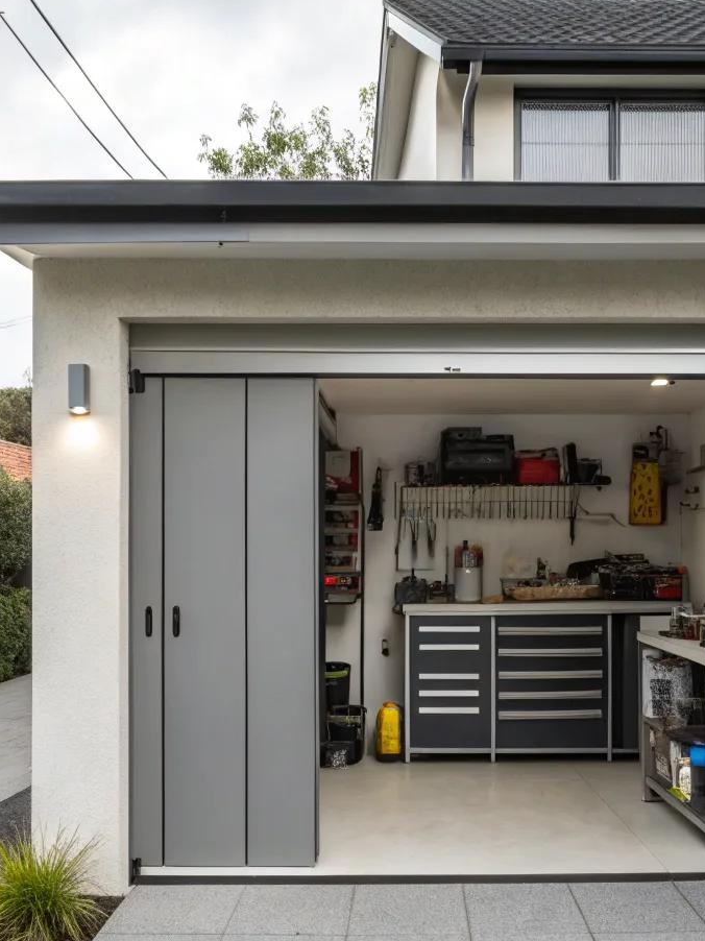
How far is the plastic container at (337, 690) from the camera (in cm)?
712.1
